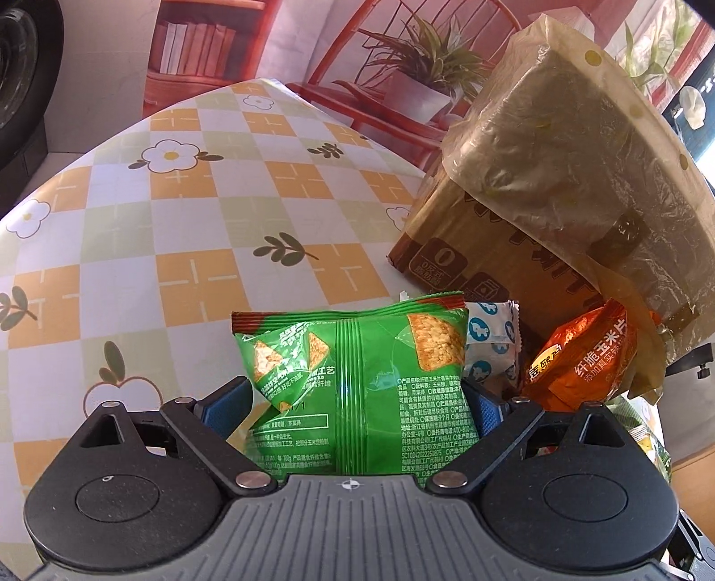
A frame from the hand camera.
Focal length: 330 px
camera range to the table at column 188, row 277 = 7.7 inches
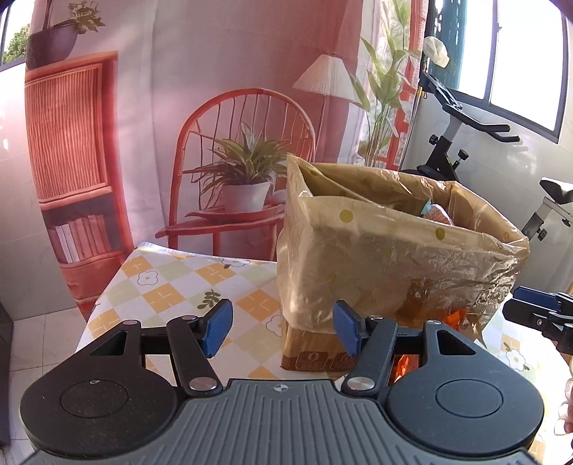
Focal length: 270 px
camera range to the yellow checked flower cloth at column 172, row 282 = 17.0 inches
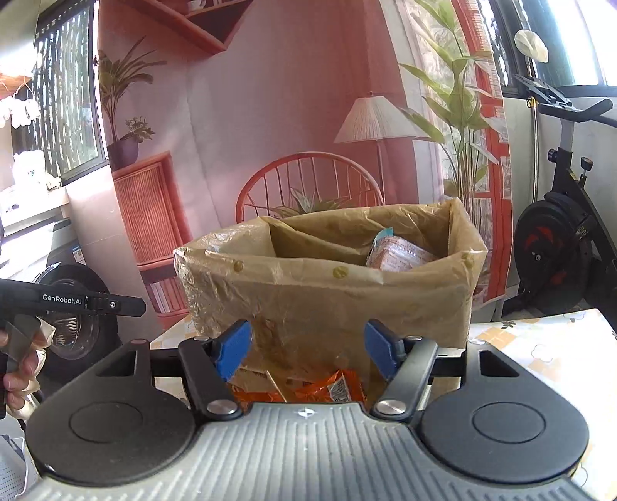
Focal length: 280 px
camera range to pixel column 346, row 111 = 26.5 inches
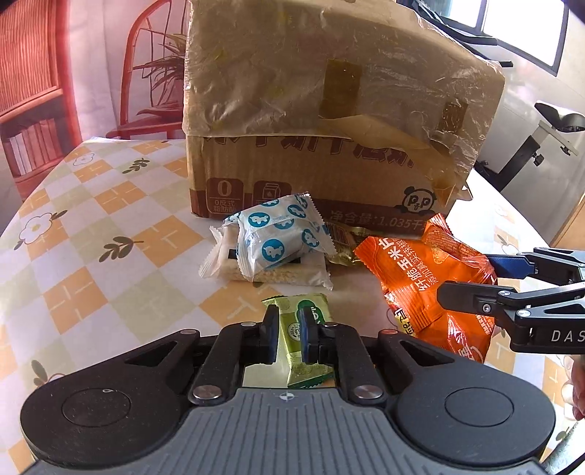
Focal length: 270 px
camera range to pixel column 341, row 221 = 11.1 inches
